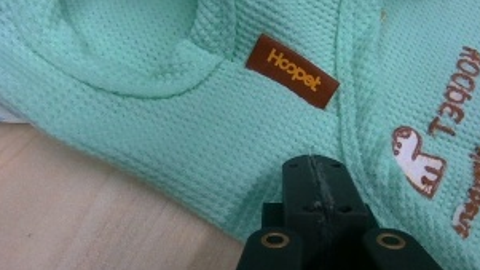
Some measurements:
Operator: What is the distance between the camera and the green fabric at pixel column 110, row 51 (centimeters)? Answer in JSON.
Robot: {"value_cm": 9.8}
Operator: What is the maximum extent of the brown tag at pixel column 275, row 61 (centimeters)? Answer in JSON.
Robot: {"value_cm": 2.7}
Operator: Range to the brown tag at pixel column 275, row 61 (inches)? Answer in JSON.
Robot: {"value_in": 4.1}
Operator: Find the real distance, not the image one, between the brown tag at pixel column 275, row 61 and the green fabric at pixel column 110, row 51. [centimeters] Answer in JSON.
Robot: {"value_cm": 4.7}
